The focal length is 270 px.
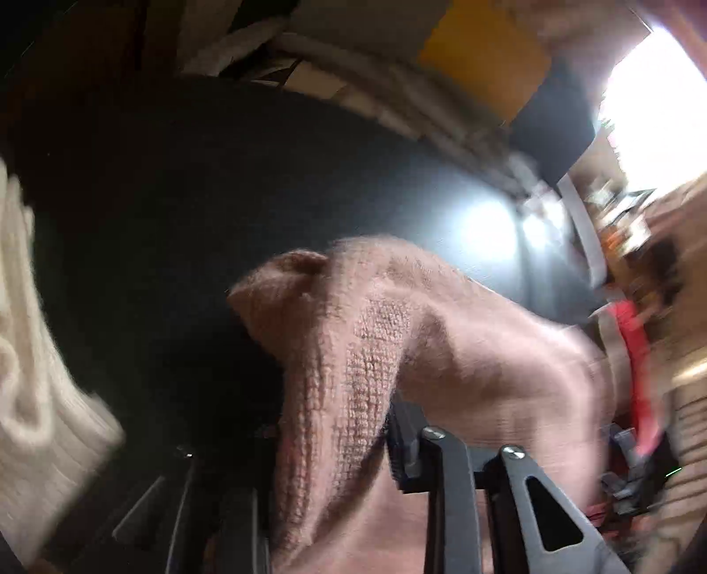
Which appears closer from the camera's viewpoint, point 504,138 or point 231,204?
point 231,204

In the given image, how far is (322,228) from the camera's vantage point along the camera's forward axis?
207 millimetres

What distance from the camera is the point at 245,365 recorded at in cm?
15.4

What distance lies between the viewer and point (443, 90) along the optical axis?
1.609ft

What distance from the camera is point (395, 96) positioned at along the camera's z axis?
0.431m

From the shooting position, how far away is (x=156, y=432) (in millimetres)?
119

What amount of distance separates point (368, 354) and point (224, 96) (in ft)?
1.079

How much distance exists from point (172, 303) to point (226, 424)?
0.082 meters

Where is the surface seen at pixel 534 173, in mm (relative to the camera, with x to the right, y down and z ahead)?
(584, -421, 630)

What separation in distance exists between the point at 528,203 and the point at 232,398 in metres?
0.717

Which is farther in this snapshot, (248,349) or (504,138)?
(504,138)

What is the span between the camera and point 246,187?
0.194m

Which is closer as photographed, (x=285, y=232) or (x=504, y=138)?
(x=285, y=232)

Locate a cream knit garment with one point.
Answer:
[31,352]

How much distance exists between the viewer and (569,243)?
61.1 centimetres

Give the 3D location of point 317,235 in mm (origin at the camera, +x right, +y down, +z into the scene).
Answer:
(-24, -55, 203)

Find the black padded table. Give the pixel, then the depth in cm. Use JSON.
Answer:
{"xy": [221, 198], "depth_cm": 18.4}

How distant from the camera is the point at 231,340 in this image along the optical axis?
156 millimetres

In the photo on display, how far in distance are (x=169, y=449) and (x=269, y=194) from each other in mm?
197

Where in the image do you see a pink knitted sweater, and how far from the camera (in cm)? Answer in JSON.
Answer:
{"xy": [442, 352], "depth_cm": 13.3}
